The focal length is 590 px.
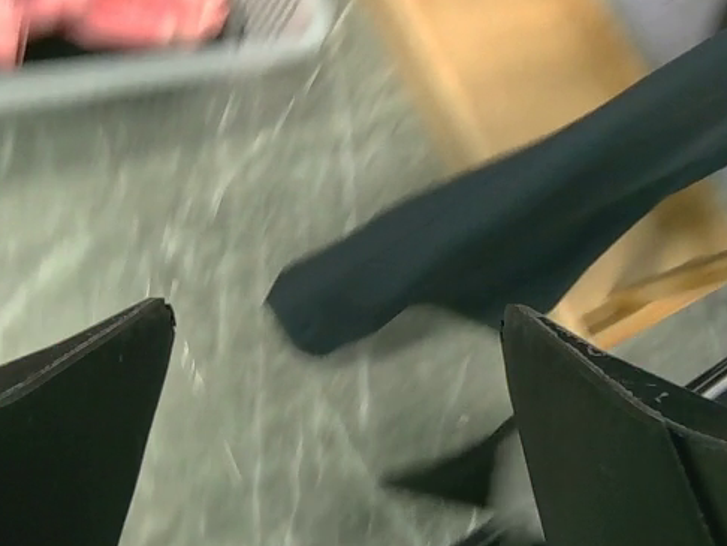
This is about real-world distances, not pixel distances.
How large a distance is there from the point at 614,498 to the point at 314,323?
288mm

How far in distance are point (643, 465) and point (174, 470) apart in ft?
1.217

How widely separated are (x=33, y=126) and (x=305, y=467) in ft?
1.046

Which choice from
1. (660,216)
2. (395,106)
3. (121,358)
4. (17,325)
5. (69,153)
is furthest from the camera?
(660,216)

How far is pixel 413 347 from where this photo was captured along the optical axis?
47.1 centimetres

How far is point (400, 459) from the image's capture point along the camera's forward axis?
17.46 inches

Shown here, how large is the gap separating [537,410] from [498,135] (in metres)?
0.468

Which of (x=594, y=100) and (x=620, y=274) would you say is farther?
(x=594, y=100)

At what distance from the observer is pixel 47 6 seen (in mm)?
359

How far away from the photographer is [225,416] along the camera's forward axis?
0.412 meters

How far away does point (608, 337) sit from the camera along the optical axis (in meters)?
0.471

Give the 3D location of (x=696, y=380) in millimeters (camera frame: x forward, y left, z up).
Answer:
(554, -313, -101)

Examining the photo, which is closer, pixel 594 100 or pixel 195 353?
pixel 195 353

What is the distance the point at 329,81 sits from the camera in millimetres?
516

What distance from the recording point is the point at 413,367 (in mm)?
466

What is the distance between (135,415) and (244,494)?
30.4 centimetres

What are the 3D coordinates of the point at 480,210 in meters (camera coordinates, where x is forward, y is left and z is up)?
(0.311, -0.062, 0.034)

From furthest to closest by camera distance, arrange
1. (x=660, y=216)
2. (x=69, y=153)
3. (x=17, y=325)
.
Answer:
(x=660, y=216)
(x=69, y=153)
(x=17, y=325)

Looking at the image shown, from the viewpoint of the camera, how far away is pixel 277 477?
0.412 m

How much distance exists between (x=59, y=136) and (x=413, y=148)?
0.948 ft

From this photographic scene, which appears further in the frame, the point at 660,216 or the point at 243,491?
the point at 660,216

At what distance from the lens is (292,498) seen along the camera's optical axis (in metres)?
0.411

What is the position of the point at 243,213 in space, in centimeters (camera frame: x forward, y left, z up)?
(45.7, 9.4, 4.7)
